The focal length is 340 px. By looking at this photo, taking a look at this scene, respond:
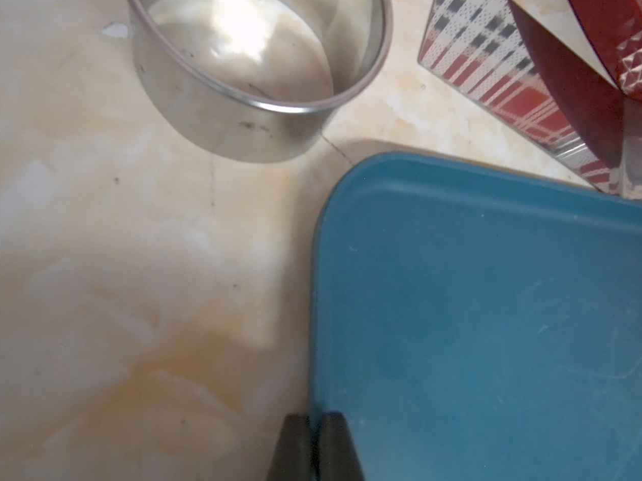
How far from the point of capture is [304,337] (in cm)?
10.7

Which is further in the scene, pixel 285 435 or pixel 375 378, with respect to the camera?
pixel 375 378

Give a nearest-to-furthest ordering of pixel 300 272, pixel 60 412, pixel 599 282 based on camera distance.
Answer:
pixel 60 412 < pixel 300 272 < pixel 599 282

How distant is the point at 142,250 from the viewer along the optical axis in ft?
0.307

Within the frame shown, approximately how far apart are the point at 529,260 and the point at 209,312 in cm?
13.2

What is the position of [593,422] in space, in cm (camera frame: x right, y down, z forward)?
(11.3, 7.1, 14.5)

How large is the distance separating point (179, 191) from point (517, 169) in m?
0.148

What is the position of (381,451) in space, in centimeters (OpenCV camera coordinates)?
(1.9, 6.2, 10.7)

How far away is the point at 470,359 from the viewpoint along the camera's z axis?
127 mm

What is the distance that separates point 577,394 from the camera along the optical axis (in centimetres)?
14.5

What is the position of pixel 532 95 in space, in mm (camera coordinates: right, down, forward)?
(106, -69, 176)

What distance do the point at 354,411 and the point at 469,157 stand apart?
0.358 ft

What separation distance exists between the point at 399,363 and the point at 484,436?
42 millimetres

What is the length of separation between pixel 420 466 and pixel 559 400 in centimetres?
7.1

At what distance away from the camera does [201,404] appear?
9.2 centimetres

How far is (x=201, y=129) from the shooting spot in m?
0.096

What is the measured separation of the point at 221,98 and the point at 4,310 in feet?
0.231

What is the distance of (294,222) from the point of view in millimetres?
113

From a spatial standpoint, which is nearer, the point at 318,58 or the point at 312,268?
the point at 312,268

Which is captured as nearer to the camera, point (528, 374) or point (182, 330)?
point (182, 330)

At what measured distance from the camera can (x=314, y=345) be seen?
0.329ft

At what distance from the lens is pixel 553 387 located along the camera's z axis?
0.140 meters

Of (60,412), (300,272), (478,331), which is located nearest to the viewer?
(60,412)
